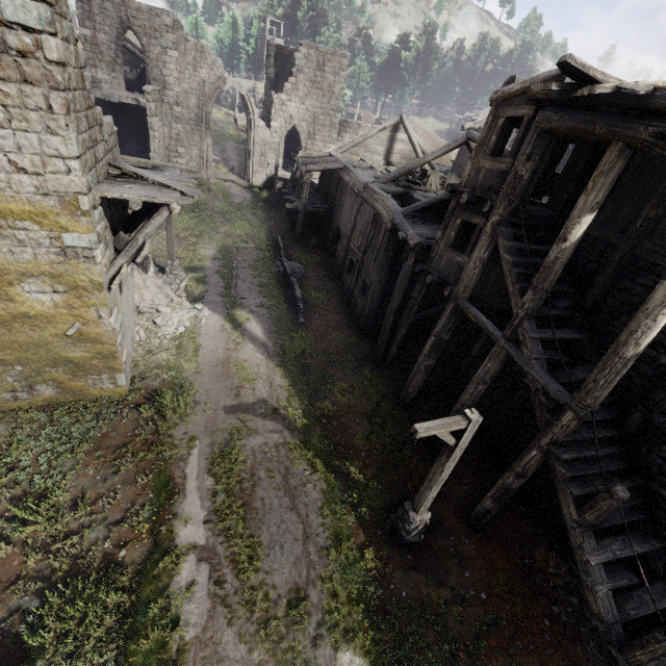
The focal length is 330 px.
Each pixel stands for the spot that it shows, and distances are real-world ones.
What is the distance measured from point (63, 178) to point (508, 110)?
11.3 meters

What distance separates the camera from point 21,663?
20.3ft

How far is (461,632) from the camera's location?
7816mm

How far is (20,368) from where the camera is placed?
9547 millimetres

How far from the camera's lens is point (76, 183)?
7570 millimetres

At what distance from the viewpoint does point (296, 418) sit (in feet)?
38.5

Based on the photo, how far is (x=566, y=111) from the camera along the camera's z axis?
744 cm

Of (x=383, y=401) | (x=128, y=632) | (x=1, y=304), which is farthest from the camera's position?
(x=383, y=401)

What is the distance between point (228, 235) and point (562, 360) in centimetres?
2025

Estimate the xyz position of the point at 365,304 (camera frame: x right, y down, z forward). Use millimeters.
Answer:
(1632, -1425, 16578)

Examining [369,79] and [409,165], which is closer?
[409,165]

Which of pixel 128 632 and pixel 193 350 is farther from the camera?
pixel 193 350

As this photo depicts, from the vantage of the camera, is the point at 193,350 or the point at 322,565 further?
the point at 193,350

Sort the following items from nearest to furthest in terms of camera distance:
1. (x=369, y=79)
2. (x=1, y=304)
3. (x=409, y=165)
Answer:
1. (x=1, y=304)
2. (x=409, y=165)
3. (x=369, y=79)

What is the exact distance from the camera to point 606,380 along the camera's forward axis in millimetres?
6598

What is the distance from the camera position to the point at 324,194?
25.2 metres

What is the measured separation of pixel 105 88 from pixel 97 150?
2018cm

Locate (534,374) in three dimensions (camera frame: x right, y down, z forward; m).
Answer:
(4.85, 0.99, 8.02)

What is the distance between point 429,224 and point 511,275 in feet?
20.4

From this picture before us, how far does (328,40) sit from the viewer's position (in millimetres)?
65750

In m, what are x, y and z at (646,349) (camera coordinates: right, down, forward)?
(7.30, 0.38, 7.75)

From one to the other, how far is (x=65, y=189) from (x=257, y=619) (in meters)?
10.5

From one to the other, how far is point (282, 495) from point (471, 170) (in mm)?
11416
